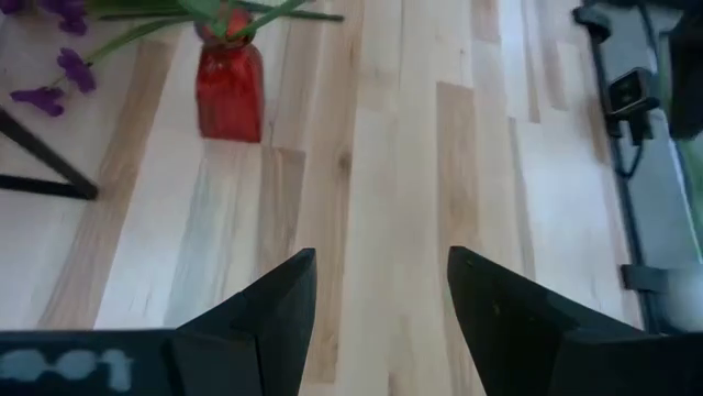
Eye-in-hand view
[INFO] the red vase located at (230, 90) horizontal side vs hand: left
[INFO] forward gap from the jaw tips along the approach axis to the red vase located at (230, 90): 17.6 cm
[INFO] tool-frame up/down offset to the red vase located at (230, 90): up by 4.3 cm
